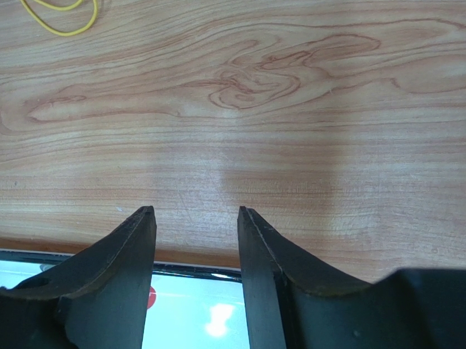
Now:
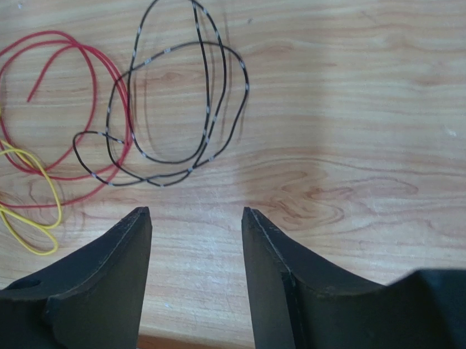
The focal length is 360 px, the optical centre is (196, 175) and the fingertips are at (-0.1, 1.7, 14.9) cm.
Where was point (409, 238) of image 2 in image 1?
[372, 102]
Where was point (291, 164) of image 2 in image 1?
[241, 33]
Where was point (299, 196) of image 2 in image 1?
[251, 68]
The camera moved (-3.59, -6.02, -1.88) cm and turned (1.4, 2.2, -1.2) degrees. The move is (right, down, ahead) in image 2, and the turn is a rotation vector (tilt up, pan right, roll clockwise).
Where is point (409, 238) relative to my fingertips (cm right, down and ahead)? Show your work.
In image 1: (372, 102)
Lens distortion: small
With the camera's turn undone = (372, 102) rotated by (-1.4, -2.2, 1.2) degrees = (356, 116)
Disparity in y = 116 - 238 = -122 px
Pixels from centre = 116 - 175 = -59 px
Depth = (focal length × move down - pixels from centre × move ahead) / disparity = (360 × (-6.02) - (-59) × (-1.88)) / (-122) = (-2167.2 - 110.92) / (-122) = -2278.12 / (-122) = 18.7 cm
Right of the camera = (x - centre x) × depth / focal length = (409 - 196) × 18.7 / 360 = 11.1 cm
Down from the camera = (y - centre y) × depth / focal length = (238 - 175) × 18.7 / 360 = 3.3 cm
Offset = (right, down, depth) - fingertips = (11.1, 3.3, 18.7) - (-0.1, 1.7, 14.9) = (11.2, 1.6, 3.8) cm
Between the fingers? no
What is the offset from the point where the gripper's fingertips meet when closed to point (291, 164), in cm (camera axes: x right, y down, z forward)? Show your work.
In image 1: (241, 33)
Lens distortion: small
With the camera's turn undone = (241, 33) rotated by (-1.4, -2.2, 1.2) degrees = (230, 44)
Disparity in y = 44 - 164 = -120 px
Pixels from centre = 44 - 175 = -131 px
Depth = (focal length × move down - pixels from centre × move ahead) / disparity = (360 × (-6.02) - (-131) × (-1.88)) / (-120) = (-2167.2 - 246.28) / (-120) = -2413.48 / (-120) = 20.1 cm
Right of the camera = (x - centre x) × depth / focal length = (291 - 196) × 20.1 / 360 = 5.3 cm
Down from the camera = (y - centre y) × depth / focal length = (164 - 175) × 20.1 / 360 = -0.6 cm
Offset = (right, down, depth) - fingertips = (5.3, -0.6, 20.1) - (-0.1, 1.7, 14.9) = (5.4, -2.3, 5.2) cm
Between the fingers? no
